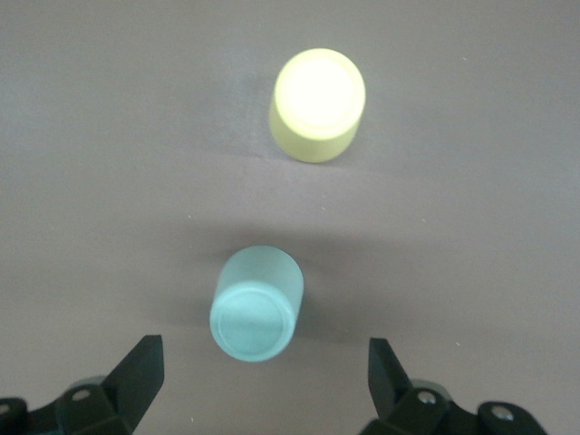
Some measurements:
(1) Would you say the blue cup is less than 5cm from the gripper's fingertips?
[A] Yes
[B] No
Solution: B
